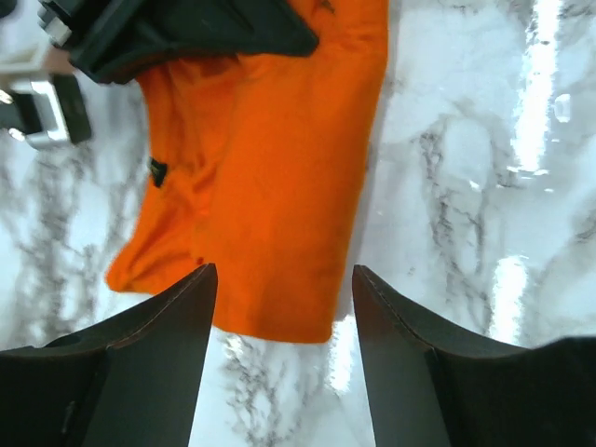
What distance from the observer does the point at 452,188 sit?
20.8 centimetres

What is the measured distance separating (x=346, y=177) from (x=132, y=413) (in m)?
0.148

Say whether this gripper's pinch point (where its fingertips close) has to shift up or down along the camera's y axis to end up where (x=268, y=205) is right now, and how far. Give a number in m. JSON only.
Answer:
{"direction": "up", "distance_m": 0.031}

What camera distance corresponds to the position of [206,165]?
0.789 feet

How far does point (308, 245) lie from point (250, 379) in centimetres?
11.5

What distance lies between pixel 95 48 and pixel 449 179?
201 mm

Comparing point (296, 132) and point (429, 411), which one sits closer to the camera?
point (429, 411)

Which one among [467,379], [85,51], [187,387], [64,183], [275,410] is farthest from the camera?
[64,183]

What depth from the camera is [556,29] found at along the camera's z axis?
0.630ft

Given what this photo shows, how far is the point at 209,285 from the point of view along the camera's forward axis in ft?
0.438

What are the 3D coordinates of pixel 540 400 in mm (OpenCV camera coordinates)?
(26, 19, 39)

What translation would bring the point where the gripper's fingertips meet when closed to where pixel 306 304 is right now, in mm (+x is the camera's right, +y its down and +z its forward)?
(10, 22, 46)

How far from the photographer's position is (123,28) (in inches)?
7.23

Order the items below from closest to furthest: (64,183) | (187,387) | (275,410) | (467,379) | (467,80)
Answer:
1. (467,379)
2. (187,387)
3. (467,80)
4. (275,410)
5. (64,183)

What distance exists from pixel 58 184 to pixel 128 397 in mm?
294

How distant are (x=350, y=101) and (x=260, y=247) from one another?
3.56 inches

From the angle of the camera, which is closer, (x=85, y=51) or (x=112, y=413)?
(x=112, y=413)

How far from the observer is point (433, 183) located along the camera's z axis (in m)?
0.211

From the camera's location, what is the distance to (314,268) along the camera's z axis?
193mm

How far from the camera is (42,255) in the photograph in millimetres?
308

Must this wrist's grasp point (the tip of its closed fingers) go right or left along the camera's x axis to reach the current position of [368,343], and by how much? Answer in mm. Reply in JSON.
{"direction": "right", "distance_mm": 28}

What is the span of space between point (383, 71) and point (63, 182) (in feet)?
0.877

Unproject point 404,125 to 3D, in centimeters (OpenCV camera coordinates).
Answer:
(6.2, -6.1, 21.6)

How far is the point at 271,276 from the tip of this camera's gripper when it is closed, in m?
0.044

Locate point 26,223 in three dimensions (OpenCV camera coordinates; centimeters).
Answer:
(-23.9, -0.3, 31.4)

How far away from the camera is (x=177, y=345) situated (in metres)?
0.100
